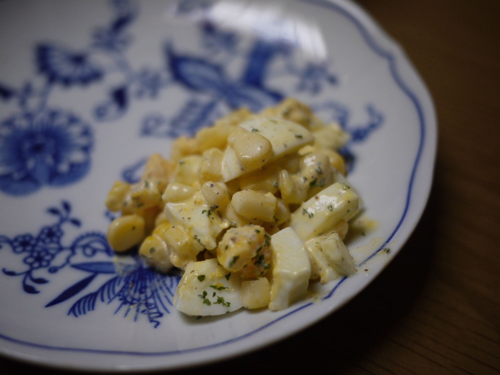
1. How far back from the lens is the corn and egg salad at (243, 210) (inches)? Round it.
Around 6 in
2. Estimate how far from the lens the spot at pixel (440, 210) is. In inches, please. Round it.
Around 7 in
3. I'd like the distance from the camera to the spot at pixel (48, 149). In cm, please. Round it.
Around 19 cm
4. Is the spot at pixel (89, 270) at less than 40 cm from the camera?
Yes
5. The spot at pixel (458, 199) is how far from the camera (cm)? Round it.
Around 18 cm
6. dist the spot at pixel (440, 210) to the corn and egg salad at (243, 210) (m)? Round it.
Around 0.07 m
